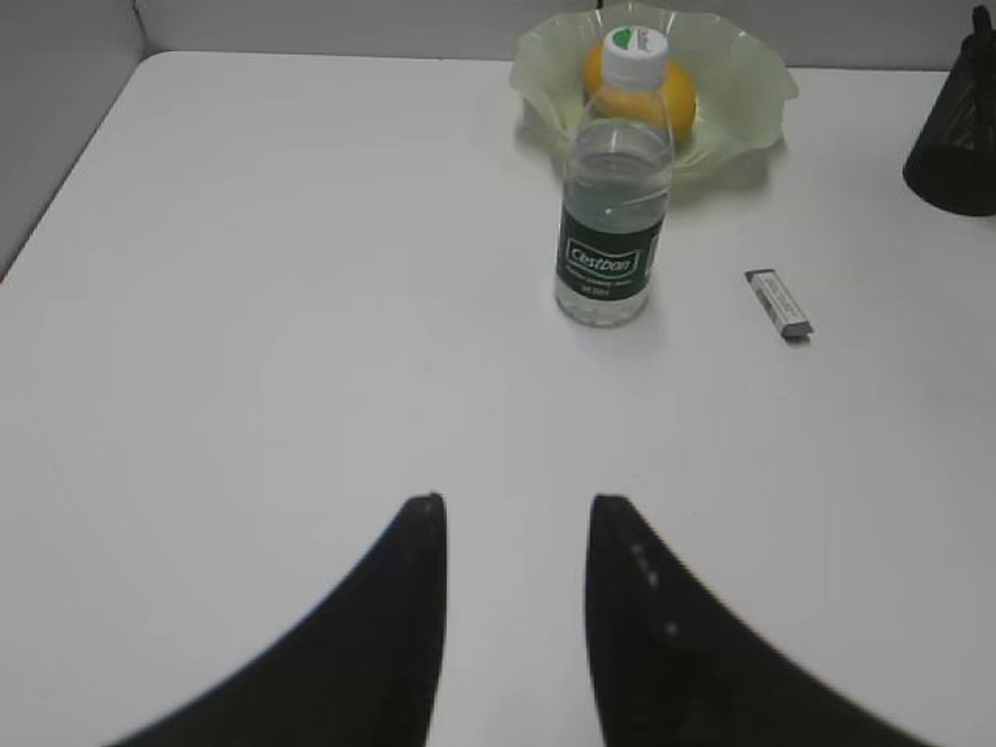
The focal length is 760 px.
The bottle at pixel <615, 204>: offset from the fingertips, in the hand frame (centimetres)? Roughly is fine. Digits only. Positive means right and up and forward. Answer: 6, 0, 31
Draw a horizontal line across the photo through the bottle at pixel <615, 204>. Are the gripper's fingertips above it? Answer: no
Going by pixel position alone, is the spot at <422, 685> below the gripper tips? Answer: yes
